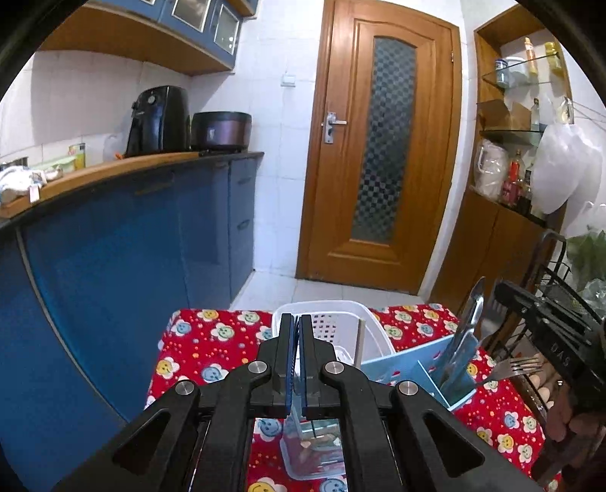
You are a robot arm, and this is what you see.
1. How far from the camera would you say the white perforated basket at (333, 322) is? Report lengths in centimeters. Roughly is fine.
32 cm
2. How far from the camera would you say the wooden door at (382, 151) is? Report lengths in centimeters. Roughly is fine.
119 cm
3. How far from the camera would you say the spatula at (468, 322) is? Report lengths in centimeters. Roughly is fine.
18 cm
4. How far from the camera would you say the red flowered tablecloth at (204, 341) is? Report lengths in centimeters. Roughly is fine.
32 cm
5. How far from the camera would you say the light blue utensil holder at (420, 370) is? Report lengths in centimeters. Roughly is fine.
18 cm
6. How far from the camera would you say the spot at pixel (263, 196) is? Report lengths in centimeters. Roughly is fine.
140 cm
